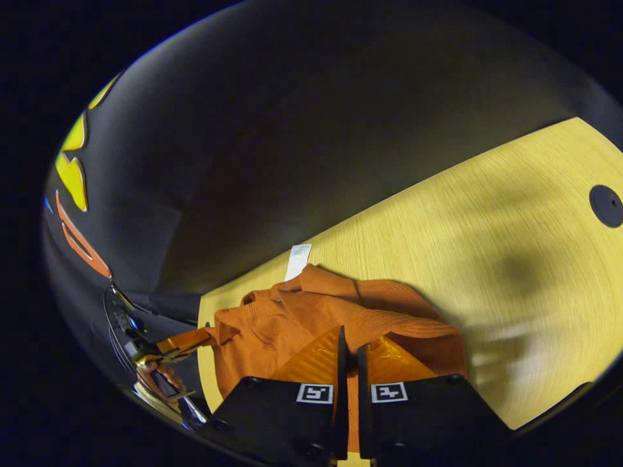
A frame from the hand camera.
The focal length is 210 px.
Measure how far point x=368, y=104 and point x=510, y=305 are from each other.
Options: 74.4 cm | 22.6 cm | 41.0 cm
22.6 cm
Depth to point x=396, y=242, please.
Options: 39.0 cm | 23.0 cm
23.0 cm
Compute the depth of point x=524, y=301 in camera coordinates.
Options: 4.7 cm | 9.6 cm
9.6 cm
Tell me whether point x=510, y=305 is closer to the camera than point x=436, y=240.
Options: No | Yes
Yes
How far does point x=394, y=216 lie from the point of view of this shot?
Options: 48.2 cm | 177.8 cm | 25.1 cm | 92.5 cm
25.1 cm
